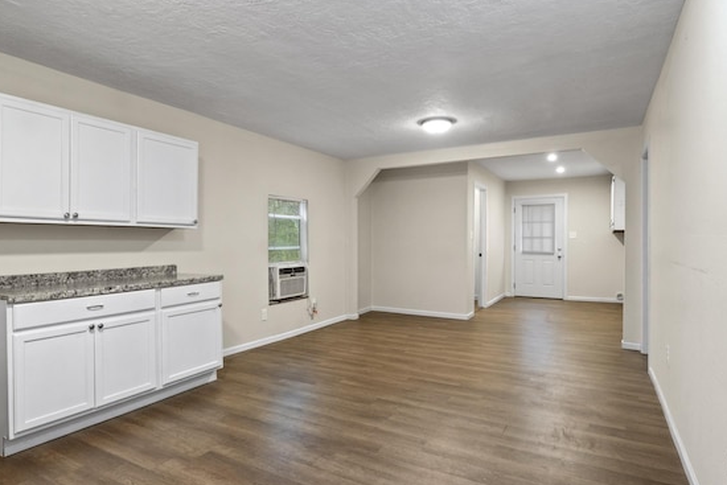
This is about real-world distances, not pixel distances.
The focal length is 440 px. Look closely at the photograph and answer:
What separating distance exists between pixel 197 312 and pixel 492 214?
613 cm

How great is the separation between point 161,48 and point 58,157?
99cm

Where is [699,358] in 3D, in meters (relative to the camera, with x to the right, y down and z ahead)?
(1.47, 0.51, 2.01)

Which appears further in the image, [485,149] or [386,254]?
[386,254]

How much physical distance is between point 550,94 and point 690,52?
58.9 inches

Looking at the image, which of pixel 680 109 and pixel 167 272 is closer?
pixel 680 109

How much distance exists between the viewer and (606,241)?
8.37 meters

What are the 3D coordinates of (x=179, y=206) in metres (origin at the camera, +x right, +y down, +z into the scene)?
(-1.55, -0.30, 3.60)

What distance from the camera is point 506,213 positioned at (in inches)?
364

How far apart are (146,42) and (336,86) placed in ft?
4.55

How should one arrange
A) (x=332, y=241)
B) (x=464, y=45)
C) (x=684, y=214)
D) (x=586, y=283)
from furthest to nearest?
(x=586, y=283), (x=332, y=241), (x=464, y=45), (x=684, y=214)

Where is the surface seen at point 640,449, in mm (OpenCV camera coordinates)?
(1550, 1163, 2568)

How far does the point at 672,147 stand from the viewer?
2689 mm

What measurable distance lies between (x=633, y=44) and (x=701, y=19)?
86 cm

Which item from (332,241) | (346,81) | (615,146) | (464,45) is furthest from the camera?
(332,241)

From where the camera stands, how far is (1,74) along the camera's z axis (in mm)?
2748

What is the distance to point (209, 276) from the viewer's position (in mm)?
3573

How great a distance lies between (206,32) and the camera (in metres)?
2.52

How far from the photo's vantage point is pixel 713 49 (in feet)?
5.90

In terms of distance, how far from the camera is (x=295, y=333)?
17.8 ft

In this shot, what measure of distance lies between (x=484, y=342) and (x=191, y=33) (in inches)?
168

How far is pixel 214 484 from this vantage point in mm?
2145

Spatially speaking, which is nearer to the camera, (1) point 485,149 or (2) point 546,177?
(1) point 485,149
